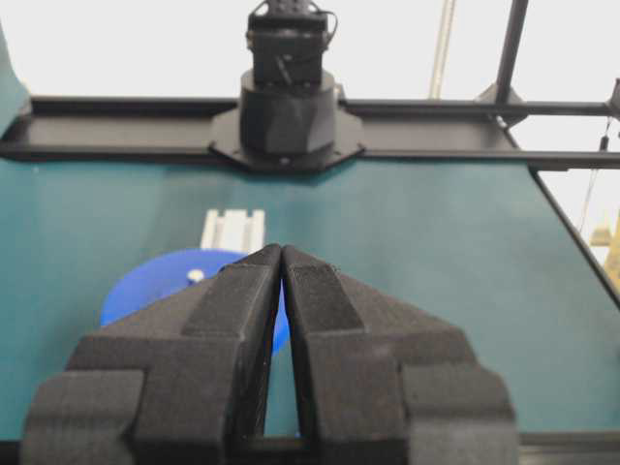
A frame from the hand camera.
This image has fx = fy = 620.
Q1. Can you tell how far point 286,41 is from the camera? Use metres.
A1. The camera is separated from point 286,41 by 0.749 m.

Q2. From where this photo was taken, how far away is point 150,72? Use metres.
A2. The estimated depth of point 150,72 from the camera is 1.497 m.

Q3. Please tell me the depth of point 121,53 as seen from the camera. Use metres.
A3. The camera sees point 121,53 at a depth of 1.470 m.

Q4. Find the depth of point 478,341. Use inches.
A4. Point 478,341 lies at roughly 22.0 in from the camera.

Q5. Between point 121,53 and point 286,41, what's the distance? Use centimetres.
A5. The distance of point 121,53 from point 286,41 is about 85.1 cm.

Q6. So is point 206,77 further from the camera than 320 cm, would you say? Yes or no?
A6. no

